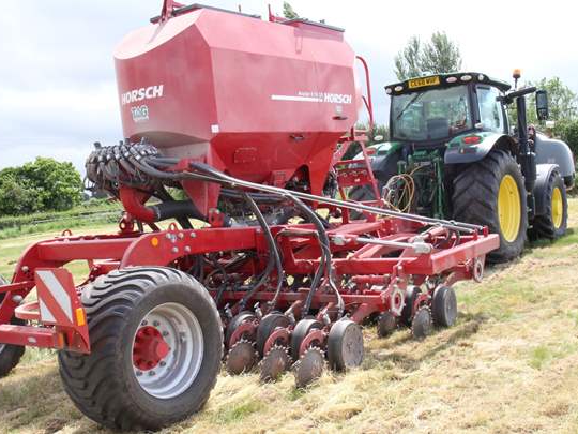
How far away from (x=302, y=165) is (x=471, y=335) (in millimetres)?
1958

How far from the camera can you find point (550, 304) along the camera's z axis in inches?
202

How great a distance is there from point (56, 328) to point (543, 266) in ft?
17.7

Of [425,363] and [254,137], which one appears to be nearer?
[425,363]

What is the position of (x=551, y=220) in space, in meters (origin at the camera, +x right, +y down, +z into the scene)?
(3.41, 0.04, 8.43)

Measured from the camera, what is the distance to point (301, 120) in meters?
5.03

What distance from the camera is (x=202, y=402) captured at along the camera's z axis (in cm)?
344

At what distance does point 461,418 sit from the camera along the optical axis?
2.99 metres

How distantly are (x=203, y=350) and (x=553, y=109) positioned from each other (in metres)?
40.8

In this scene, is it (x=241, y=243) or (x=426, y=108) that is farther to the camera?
(x=426, y=108)

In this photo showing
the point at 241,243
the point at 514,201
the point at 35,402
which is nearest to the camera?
the point at 35,402

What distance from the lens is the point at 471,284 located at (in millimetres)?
6358

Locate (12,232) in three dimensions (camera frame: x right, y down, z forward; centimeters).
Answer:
(-1272, 69, 3040)

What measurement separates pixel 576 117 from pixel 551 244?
3033cm

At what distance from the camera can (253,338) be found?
4.24m

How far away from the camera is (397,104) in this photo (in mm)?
8184

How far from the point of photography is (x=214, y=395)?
12.1 ft

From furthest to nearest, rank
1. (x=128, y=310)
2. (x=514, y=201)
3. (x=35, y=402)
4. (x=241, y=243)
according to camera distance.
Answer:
(x=514, y=201) > (x=241, y=243) > (x=35, y=402) > (x=128, y=310)

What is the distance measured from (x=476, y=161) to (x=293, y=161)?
2.64 m

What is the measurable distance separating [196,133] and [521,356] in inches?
99.7

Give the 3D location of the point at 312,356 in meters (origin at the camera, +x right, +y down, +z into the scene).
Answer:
(0.13, 0.79, 3.71)

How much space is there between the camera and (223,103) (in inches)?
175
